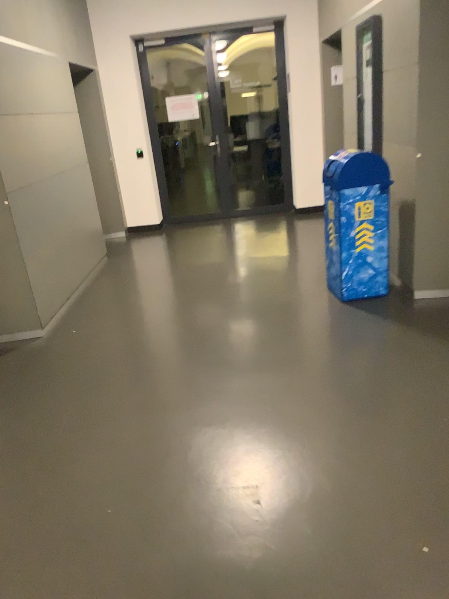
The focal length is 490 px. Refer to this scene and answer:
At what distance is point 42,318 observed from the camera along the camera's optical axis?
3.73 meters

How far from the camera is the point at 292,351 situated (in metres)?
3.07

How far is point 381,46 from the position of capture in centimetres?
376

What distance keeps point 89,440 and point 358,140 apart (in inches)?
145

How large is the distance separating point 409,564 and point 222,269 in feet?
11.1

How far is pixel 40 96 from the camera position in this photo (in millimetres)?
4066

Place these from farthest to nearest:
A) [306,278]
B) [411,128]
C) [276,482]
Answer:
[306,278] → [411,128] → [276,482]

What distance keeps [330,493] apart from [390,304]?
1.95 metres

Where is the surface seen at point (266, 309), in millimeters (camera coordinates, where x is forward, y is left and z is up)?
(3734, -326, -120)

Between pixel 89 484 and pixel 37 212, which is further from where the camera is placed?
pixel 37 212

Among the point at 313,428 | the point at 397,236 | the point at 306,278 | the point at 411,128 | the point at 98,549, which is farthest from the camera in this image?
the point at 306,278

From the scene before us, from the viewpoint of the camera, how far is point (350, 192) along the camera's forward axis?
3430 millimetres

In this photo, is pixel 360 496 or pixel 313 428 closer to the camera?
pixel 360 496

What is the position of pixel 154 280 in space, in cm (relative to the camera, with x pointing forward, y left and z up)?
(464, 65, 11)

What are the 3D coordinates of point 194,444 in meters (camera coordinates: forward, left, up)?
(2.31, 0.14, -0.71)

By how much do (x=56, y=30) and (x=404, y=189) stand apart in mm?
3543

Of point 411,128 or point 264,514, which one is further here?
point 411,128

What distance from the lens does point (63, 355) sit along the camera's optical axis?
3.41 metres

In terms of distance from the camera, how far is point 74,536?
1.89 meters

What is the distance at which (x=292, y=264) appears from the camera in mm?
4609

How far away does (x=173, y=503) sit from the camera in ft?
6.51

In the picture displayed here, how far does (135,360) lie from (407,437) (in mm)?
1724

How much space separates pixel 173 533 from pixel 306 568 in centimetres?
50
